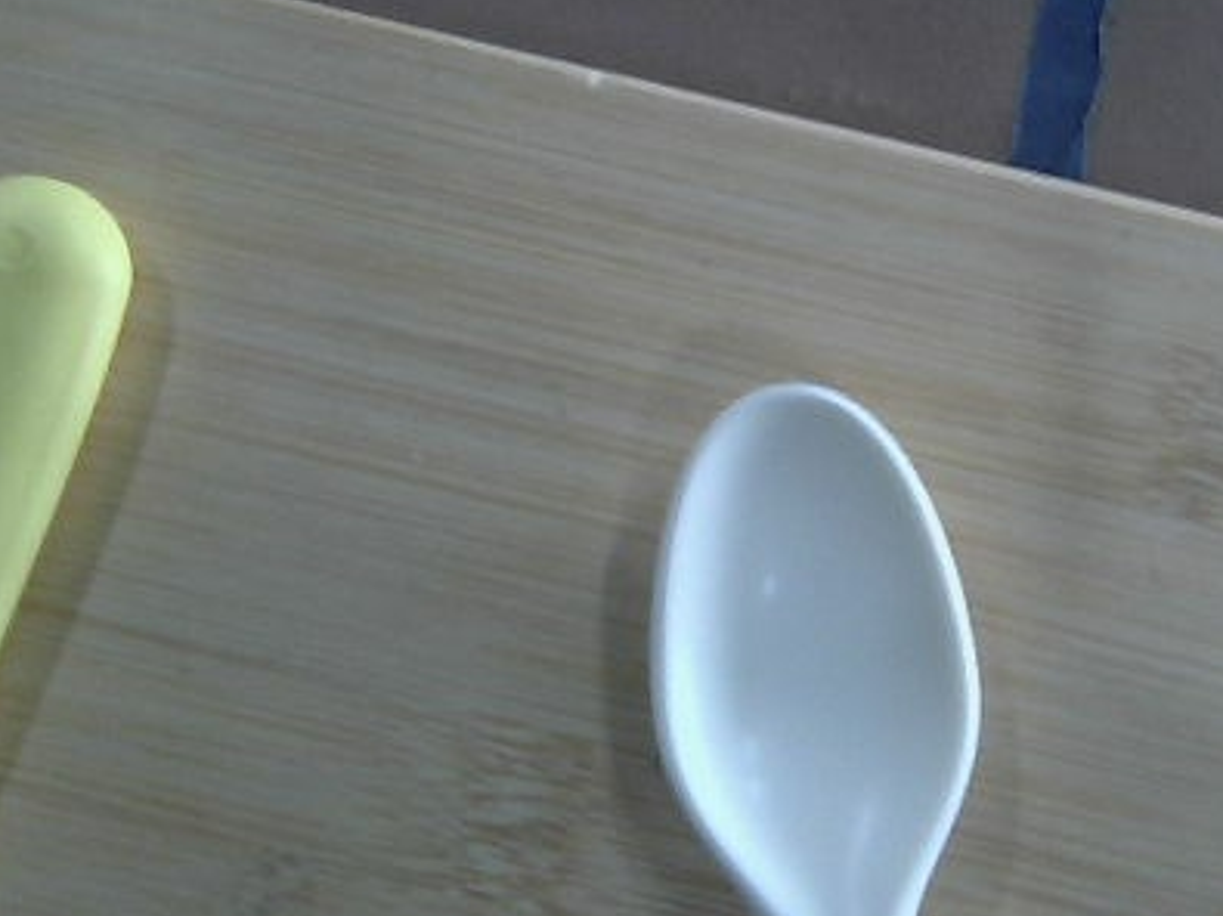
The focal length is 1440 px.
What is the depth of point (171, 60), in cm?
16.7
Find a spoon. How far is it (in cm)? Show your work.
Position in the image: (809, 639)
Endpoints: (657, 724), (976, 724)
Span in pixels = 976 − 657 = 319 px
Physical span ≈ 3.4 cm
Distance from the camera = focal length × physical span ÷ span in pixels = 1440 × 3.4 ÷ 319 = 15.3 cm
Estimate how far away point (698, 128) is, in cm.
16.6
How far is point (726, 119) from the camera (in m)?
0.167
